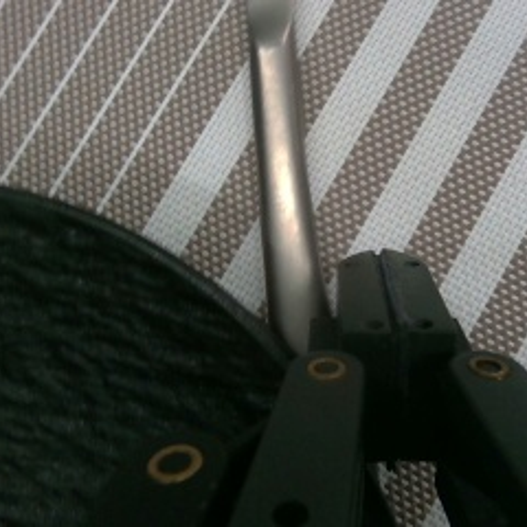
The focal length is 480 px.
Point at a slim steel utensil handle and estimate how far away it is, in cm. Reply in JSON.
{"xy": [297, 297], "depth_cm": 9.7}
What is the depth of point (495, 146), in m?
0.113
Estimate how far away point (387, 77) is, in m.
0.115
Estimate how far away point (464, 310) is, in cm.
11.1
